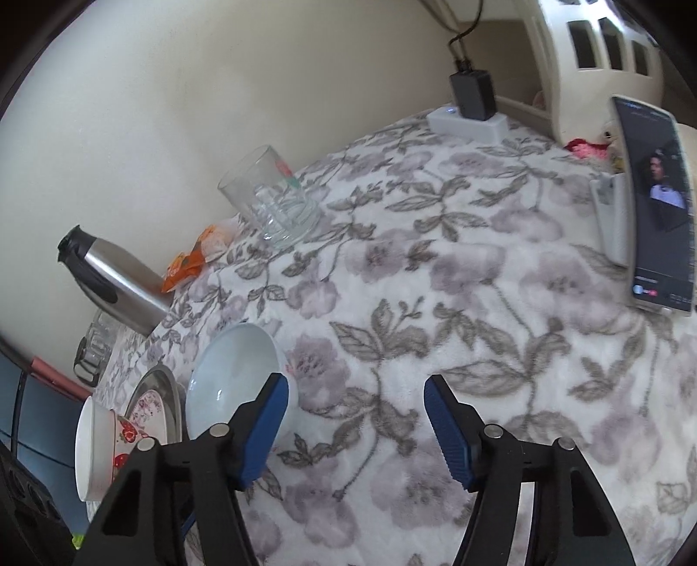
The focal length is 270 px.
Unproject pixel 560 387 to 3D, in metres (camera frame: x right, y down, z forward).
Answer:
(0.126, 0.049, 0.121)

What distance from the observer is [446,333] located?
176mm

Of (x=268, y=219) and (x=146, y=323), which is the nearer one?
(x=268, y=219)

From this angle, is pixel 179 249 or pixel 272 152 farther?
pixel 179 249

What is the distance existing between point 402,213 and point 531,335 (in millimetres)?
171

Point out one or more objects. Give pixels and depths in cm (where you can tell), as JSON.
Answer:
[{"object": "pale blue bowl", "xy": [238, 383], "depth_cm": 21.1}, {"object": "steel thermos", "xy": [113, 279]}, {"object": "charger block", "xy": [473, 111], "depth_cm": 24.3}, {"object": "phone", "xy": [658, 209]}, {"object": "glass mug", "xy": [272, 209]}]

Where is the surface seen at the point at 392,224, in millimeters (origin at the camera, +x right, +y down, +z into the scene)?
(38, -81, 255)

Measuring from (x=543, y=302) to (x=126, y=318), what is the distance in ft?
1.99

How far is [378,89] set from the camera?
14.69 inches

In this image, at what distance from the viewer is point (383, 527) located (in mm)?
126

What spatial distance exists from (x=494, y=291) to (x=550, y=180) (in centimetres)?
15.3

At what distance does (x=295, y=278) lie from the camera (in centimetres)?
27.9

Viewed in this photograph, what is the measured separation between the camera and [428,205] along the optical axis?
0.25 metres

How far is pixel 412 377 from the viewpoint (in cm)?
17.2

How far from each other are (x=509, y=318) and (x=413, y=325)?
0.07 metres

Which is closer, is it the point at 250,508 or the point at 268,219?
the point at 250,508

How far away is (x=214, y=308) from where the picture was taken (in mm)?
334

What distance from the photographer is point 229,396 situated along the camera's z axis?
21.0cm
